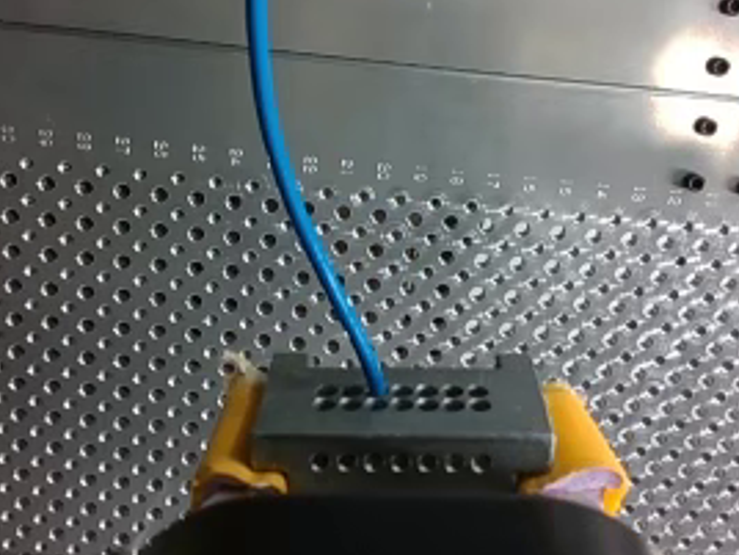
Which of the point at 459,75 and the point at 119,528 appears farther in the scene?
the point at 119,528

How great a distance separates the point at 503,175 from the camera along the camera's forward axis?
44.3 cm

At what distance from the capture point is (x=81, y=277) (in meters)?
0.458

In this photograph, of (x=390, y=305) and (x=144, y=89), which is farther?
(x=390, y=305)

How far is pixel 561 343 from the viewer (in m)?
0.470

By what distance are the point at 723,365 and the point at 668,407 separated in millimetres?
39

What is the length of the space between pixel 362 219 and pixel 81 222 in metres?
0.151

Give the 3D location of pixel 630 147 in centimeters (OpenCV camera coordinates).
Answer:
(13.8, -6.9, 43.8)

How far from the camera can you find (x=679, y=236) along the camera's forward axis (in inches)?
17.79

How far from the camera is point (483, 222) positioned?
0.455m

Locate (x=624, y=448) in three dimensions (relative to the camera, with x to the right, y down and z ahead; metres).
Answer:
(0.152, 0.102, 0.491)

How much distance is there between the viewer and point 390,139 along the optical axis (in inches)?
17.23

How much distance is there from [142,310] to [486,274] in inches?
7.58

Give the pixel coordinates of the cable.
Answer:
[279,139]

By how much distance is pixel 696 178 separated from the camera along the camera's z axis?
0.441m

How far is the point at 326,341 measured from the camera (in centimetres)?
47.1

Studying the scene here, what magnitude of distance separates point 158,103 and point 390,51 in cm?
12.2

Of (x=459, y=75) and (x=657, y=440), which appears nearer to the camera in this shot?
(x=459, y=75)

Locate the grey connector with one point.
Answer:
(398,415)
